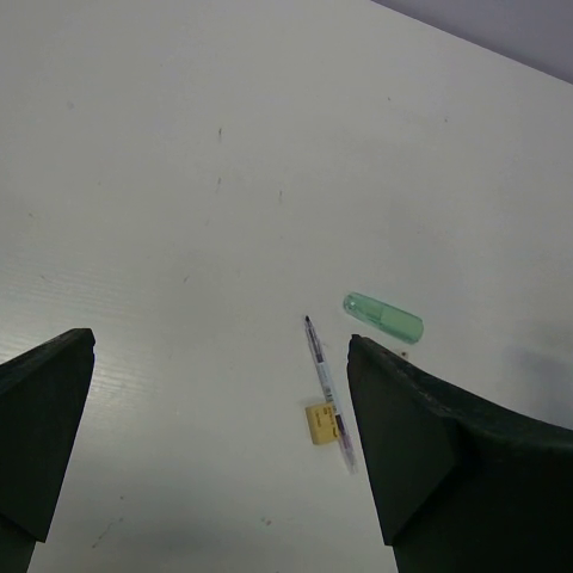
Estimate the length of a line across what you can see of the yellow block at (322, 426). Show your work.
Real size ≈ 3.2 cm
Endpoints: (318, 405), (326, 442)
Size in pixels = √((326 − 318)² + (442 − 405)²) = 38 px
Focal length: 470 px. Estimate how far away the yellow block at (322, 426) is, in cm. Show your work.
Distance from the camera = focal length × real size / size in pixels = 470 × 3.2 / 38 = 39.6 cm
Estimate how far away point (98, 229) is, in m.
0.40
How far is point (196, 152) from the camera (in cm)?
45.1
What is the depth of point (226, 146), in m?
0.46
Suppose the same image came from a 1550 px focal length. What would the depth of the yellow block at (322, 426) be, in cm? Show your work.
Distance from the camera = focal length × real size / size in pixels = 1550 × 3.2 / 38 = 130.5 cm
